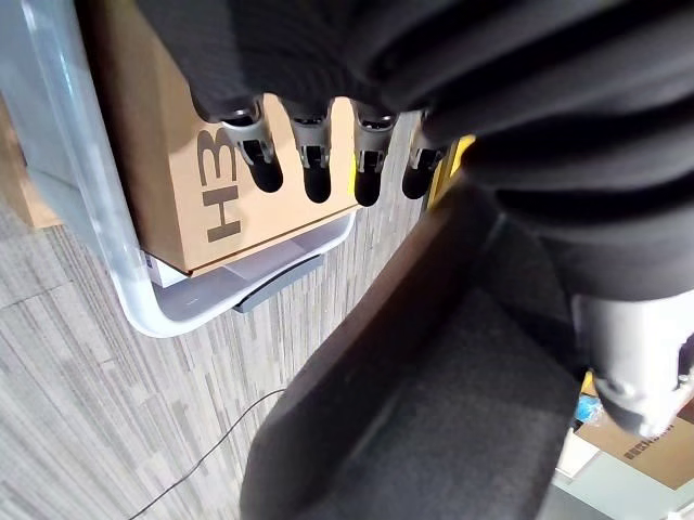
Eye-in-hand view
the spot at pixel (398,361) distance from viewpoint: 0.105 m
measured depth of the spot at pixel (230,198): 0.310 m
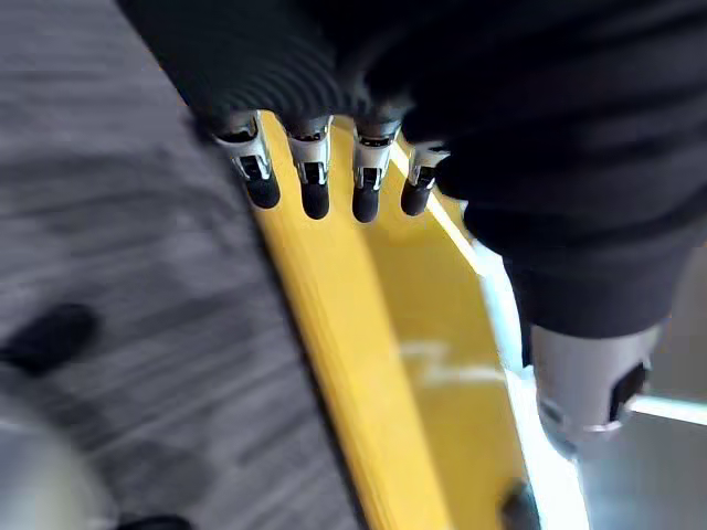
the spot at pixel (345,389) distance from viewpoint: 0.557 m
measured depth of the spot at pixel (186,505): 0.563 m
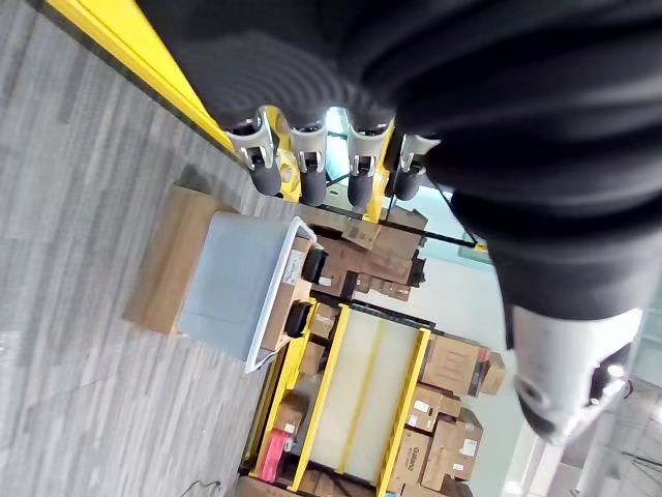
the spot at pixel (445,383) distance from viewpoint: 2.788 m
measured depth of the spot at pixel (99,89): 0.805 m
